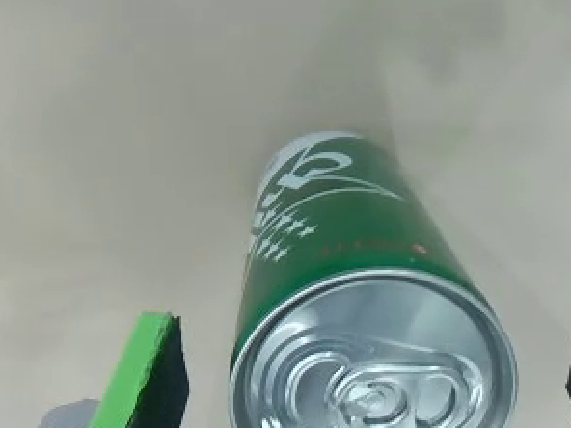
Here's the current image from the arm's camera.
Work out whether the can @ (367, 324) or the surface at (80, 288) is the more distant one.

surface at (80, 288)

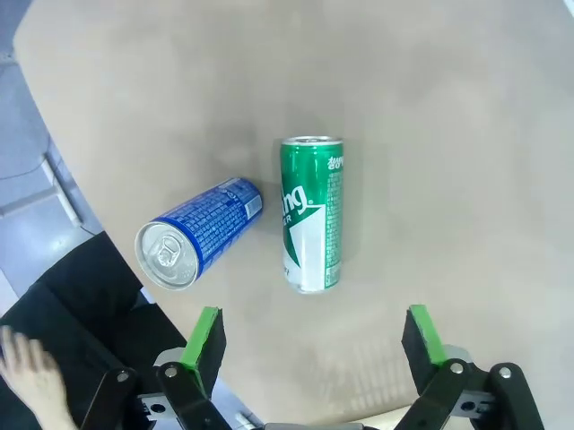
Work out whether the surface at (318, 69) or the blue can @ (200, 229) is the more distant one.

surface at (318, 69)

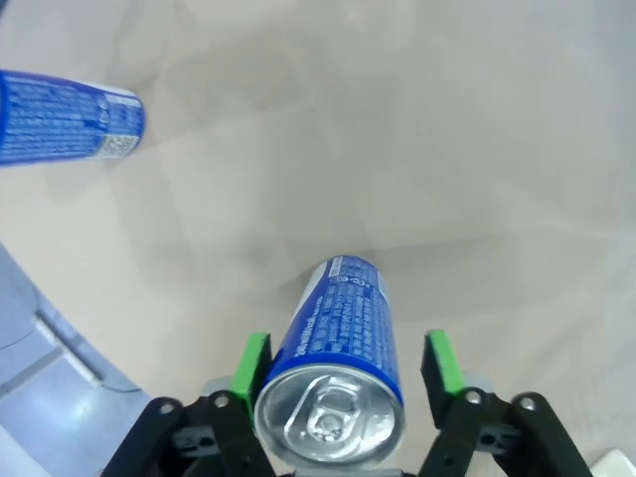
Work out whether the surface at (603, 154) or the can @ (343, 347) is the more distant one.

surface at (603, 154)

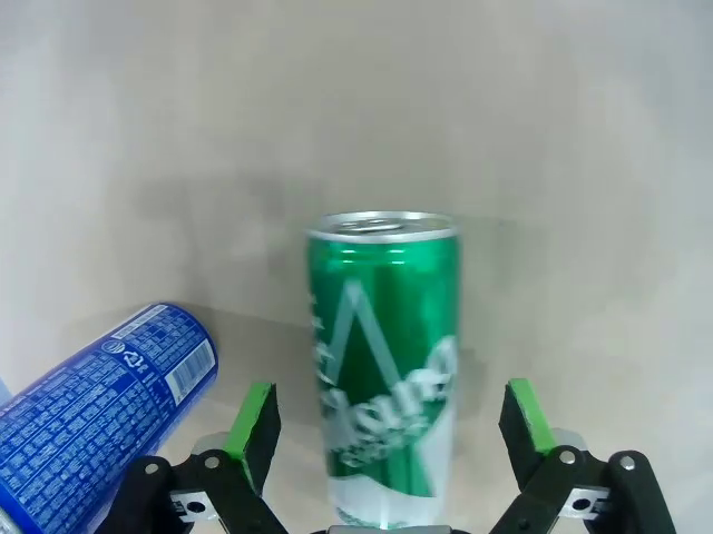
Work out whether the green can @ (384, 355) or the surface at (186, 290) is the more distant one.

surface at (186, 290)

